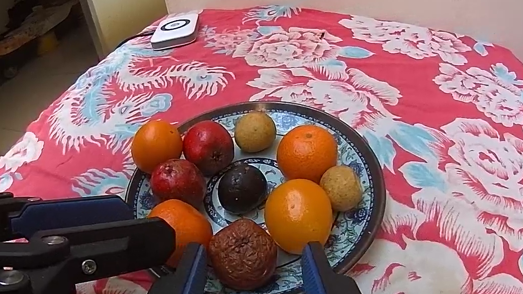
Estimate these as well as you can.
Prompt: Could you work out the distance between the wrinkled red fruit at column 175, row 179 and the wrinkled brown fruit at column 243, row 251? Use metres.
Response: roughly 0.055m

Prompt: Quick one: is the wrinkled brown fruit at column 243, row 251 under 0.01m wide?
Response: no

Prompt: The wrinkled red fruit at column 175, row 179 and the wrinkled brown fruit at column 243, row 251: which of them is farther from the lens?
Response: the wrinkled red fruit

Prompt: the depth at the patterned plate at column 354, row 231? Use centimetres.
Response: roughly 14.9cm

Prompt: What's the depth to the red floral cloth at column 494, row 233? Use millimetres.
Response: roughly 141mm

